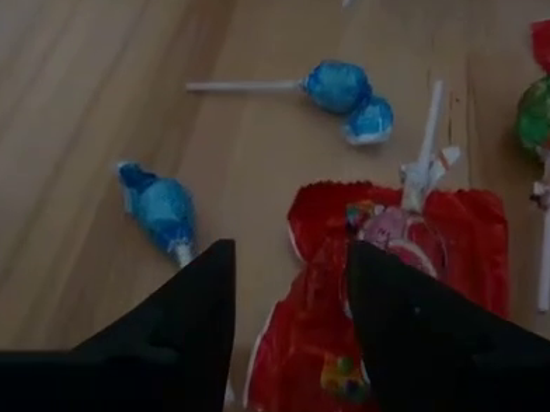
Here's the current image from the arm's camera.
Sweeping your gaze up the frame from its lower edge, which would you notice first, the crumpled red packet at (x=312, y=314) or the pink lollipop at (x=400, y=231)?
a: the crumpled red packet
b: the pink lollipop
a
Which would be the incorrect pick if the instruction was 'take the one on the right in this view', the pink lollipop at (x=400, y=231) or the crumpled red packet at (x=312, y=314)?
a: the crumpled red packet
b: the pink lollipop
a
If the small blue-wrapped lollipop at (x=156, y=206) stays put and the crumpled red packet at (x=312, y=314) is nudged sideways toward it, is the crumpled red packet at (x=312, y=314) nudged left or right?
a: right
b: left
b
